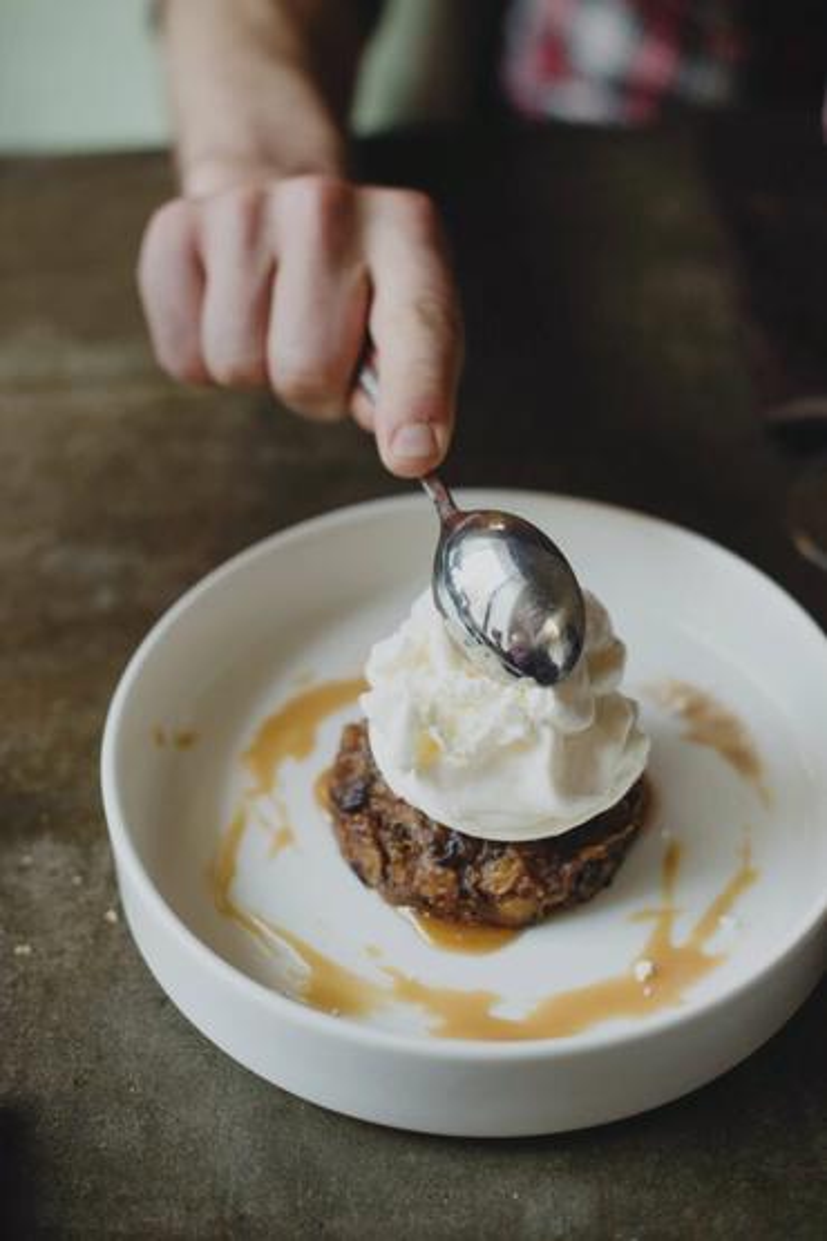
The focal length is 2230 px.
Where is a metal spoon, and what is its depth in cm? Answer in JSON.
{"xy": [504, 586], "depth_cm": 56.7}
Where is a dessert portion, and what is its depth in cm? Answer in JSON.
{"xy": [488, 777], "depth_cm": 55.9}
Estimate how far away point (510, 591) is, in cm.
56.5
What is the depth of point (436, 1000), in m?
0.553
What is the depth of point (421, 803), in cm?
56.6
